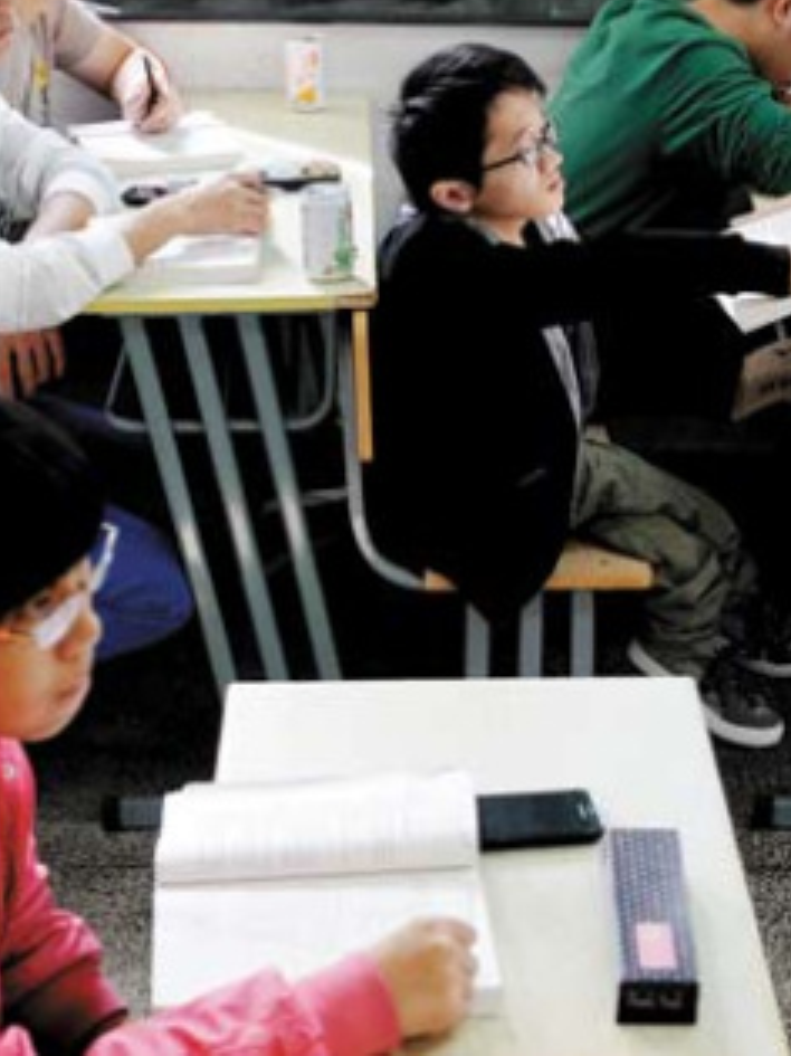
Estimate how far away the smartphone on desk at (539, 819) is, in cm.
169.7
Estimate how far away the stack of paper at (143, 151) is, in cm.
328.1
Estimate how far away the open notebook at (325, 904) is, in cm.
161.3
